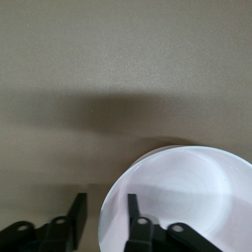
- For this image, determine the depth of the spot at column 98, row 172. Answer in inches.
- 6.9 inches or so.
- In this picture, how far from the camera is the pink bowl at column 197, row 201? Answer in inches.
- Depth: 6.8 inches.
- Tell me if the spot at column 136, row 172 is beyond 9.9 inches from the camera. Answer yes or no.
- No
